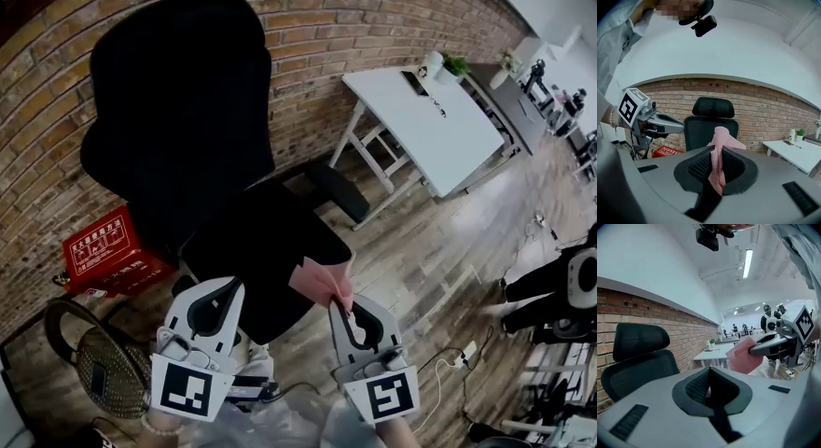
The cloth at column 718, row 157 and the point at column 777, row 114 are 1.112 meters apart.
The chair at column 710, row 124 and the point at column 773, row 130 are 0.878 meters apart.
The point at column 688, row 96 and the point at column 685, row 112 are 0.215 meters apart.
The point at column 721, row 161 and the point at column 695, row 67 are 0.857 meters apart.
